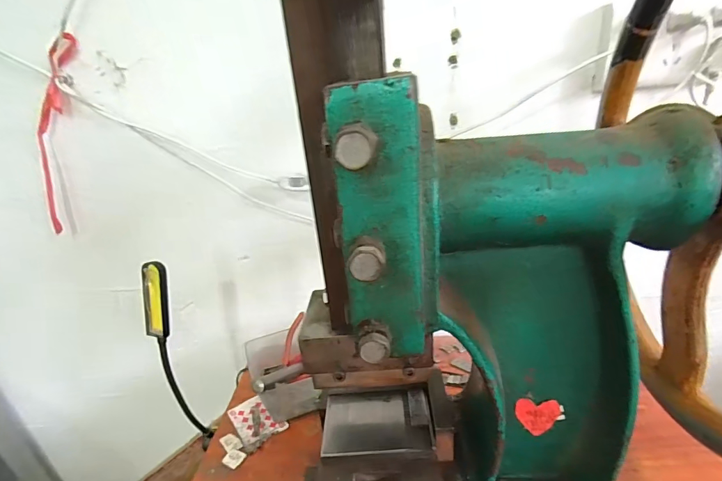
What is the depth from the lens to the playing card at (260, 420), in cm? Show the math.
Edge pixels: (244, 446), (286, 421)
Actual span parallel to the image plane ≈ 6.6 cm
Span in pixels = √((286 − 244)² + (446 − 421)²) = 49 px
Focal length ≈ 410 px
Depth = focal length × actual span / span in pixels = 410 × 6.6 / 49 = 55.2 cm
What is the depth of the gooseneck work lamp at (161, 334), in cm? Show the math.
Edge pixels: (148, 261), (203, 449)
Actual span parallel to the image plane ≈ 23.2 cm
Span in pixels = √((203 − 148)² + (449 − 261)²) = 196 px
Depth = focal length × actual span / span in pixels = 410 × 23.2 / 196 = 48.5 cm
